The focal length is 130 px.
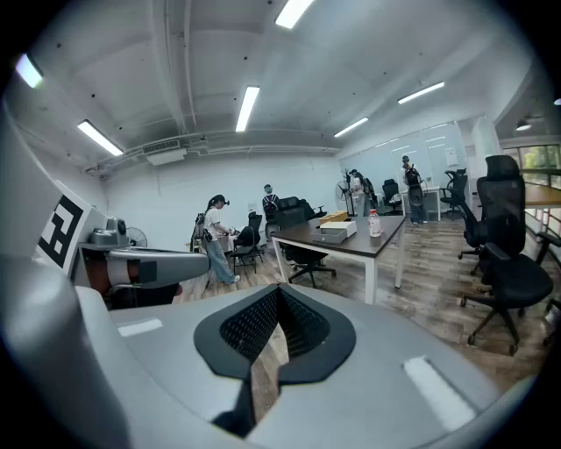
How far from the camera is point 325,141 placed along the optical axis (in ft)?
14.80

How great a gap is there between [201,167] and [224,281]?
3123 millimetres

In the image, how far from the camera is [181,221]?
303.3 cm

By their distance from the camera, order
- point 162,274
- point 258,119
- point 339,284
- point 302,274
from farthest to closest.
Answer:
point 258,119 > point 302,274 > point 339,284 > point 162,274

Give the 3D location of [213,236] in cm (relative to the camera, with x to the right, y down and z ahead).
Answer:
(-102.5, 24.7, 185.4)

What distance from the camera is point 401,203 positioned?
307.0 cm

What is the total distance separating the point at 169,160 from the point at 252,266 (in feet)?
11.19

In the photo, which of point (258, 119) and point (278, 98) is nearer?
point (278, 98)

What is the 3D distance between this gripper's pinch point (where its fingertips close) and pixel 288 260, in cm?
155.0

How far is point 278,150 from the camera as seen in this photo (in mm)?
3901

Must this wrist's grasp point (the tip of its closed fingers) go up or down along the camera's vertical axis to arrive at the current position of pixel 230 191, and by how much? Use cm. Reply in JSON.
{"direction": "up", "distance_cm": 85.9}

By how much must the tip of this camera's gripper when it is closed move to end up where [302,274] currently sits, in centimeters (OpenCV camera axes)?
(31.8, 74.7, 171.8)

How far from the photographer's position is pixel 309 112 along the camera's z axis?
345.6 centimetres

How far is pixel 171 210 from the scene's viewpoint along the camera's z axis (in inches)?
115.33

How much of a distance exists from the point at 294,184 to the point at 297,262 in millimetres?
3375

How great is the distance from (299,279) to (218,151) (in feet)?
11.51

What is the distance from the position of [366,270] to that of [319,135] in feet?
17.11

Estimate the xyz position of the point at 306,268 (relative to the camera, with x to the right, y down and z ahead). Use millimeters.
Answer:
(332, 650, 1681)

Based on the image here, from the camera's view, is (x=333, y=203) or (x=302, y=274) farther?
(x=333, y=203)

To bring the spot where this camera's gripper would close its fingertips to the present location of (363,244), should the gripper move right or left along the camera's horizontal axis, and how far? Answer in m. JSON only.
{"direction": "right", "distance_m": 0.482}

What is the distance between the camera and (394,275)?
120.3 centimetres

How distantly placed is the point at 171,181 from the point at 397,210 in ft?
21.73

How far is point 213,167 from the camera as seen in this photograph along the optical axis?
3382mm

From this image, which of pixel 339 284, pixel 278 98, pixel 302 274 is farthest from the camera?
pixel 278 98

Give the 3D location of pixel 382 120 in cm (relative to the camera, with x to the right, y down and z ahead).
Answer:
(317.6, -312.4, 294.0)

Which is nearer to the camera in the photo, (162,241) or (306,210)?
(162,241)

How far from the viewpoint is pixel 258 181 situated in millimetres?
3892
